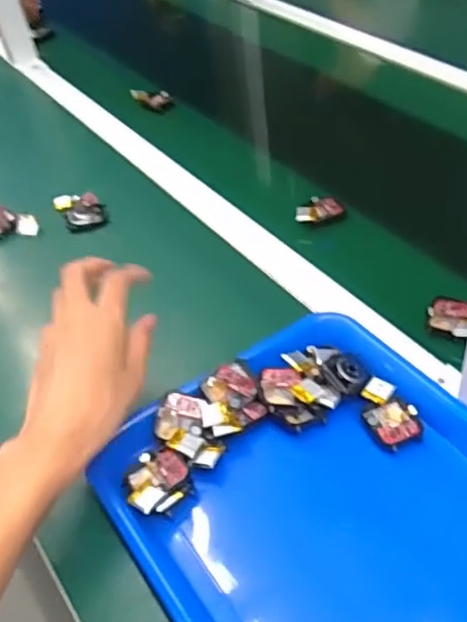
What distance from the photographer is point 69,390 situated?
0.431 m

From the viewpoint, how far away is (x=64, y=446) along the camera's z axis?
16.19 inches

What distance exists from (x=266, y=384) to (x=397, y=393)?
0.339ft

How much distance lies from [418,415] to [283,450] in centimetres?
10.7

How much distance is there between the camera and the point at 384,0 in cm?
148.6

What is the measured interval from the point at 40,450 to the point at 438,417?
0.282 m

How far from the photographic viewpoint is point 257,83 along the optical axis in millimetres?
1410

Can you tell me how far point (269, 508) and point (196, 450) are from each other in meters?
0.069

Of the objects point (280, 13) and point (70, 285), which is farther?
point (280, 13)

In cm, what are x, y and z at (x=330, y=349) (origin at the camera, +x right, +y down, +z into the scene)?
(8.2, 3.3, 52.8)

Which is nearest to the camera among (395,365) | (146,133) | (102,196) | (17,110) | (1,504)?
(1,504)

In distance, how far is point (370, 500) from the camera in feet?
1.485

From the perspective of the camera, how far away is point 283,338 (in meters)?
0.536

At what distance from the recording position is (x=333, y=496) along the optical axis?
0.457 metres

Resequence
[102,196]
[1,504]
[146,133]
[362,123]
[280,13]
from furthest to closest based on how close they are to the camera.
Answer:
[362,123] > [280,13] > [146,133] > [102,196] > [1,504]

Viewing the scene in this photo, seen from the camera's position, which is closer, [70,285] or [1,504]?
[1,504]

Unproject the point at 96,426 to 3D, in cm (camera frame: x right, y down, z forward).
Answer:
(-9.2, 7.9, 42.5)

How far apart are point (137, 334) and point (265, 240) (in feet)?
0.767

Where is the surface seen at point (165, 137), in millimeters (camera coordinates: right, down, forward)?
(-92, -237, 908)

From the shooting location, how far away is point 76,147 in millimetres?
956

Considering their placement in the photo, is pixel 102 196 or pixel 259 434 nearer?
pixel 259 434

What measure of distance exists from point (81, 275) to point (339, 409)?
22.2cm

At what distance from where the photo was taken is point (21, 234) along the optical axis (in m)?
0.746
